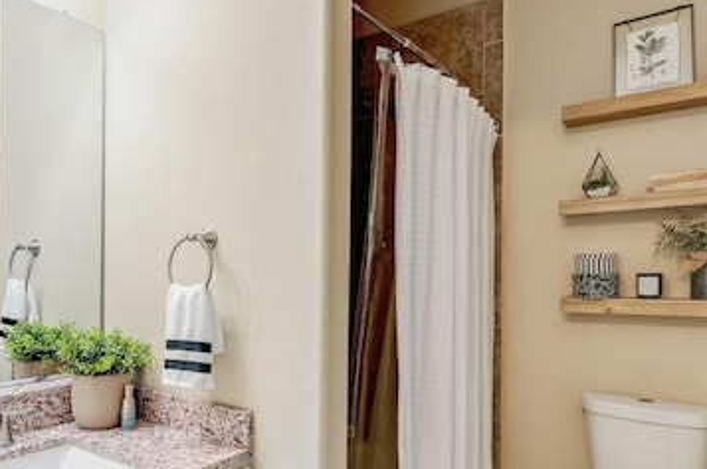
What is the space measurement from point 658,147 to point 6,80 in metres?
2.26

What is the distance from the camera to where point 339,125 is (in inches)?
48.6

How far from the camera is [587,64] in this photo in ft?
7.57

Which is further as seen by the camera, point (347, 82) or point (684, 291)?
point (684, 291)

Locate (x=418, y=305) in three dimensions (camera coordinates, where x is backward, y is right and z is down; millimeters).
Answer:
(-1570, 190, 228)

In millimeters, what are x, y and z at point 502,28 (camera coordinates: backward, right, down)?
(-2505, 648, -914)

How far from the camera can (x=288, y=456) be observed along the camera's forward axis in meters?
1.14

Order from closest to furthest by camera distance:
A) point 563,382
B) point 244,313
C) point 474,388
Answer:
point 244,313 < point 474,388 < point 563,382

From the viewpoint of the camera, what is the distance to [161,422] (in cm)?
133

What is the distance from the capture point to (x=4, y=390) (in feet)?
3.99

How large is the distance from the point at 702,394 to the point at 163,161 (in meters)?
2.07

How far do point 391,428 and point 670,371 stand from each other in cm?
113

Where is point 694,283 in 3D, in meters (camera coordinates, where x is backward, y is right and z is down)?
(-1.97, 1.21, 0.20)

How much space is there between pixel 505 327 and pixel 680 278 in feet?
2.20

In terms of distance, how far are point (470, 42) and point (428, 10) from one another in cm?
29

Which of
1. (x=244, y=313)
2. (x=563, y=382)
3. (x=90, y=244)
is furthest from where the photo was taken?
(x=563, y=382)

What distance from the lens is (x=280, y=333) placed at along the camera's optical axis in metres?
1.19

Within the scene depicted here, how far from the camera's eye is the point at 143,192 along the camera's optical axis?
145cm

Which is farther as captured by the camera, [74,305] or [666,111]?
[666,111]

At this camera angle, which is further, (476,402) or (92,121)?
(476,402)

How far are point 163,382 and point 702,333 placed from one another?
1927 mm

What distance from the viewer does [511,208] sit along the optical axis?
2.40 meters

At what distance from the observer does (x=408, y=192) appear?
1567 millimetres
